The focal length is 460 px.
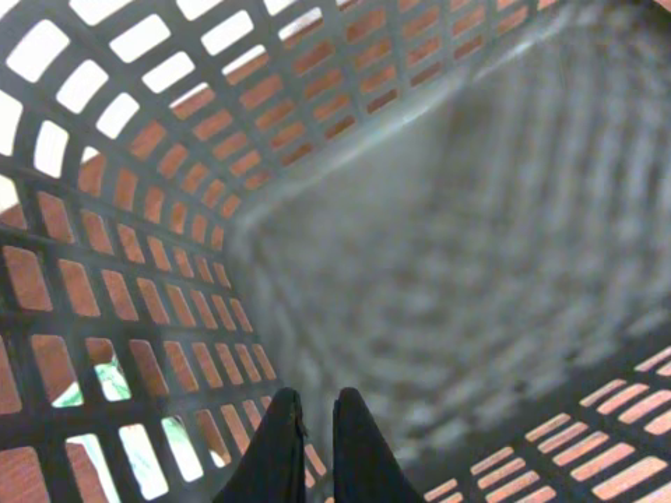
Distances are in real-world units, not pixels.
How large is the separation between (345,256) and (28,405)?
223 mm

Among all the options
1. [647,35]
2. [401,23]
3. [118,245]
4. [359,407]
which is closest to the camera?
[359,407]

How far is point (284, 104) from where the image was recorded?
28.4 centimetres

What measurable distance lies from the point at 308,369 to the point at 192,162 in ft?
0.506

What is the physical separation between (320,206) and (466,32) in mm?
159

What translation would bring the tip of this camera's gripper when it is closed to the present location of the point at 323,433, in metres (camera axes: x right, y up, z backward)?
(-0.007, -0.084, -0.198)

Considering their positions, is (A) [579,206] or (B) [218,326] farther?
(A) [579,206]

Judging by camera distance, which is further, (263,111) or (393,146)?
(393,146)

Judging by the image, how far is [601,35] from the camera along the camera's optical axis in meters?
0.332

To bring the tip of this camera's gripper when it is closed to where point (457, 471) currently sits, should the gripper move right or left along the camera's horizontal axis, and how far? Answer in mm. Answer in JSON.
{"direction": "right", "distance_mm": 75}

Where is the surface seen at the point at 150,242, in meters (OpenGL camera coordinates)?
(-0.102, 0.005, -0.250)

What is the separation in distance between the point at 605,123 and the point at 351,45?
0.188 meters

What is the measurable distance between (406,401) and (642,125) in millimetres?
248

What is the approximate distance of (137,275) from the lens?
0.731 ft

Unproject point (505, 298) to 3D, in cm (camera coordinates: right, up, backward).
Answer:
(11.1, -3.1, -29.6)

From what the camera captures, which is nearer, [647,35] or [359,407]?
[359,407]

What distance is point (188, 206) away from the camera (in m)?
0.293

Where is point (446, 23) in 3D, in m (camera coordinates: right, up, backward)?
(0.073, 0.150, -0.296)

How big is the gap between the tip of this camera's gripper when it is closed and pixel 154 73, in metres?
0.198

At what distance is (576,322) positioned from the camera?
28.4 centimetres

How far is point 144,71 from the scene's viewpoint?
22.0 centimetres

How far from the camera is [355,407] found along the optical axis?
8.2 cm

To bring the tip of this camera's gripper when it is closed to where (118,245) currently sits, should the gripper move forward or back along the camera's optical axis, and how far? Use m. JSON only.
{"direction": "forward", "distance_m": 0.127}

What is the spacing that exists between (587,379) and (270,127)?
253 mm

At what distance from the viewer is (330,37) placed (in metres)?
0.256

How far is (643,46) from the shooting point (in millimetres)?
323

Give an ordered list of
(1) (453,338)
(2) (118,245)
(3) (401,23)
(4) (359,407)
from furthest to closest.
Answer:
1. (1) (453,338)
2. (3) (401,23)
3. (2) (118,245)
4. (4) (359,407)
